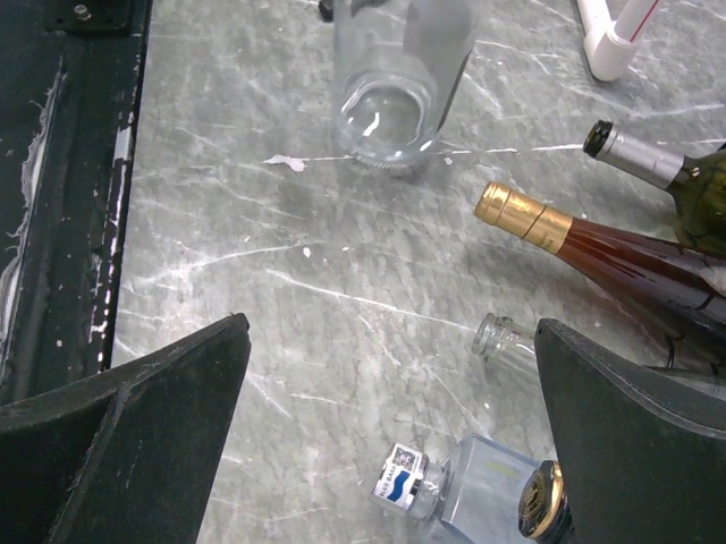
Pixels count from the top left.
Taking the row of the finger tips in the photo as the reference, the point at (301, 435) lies below it.
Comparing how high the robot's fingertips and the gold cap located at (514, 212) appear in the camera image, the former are lower.
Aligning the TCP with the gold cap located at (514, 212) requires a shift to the right.
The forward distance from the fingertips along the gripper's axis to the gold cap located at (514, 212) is 16.2 cm.
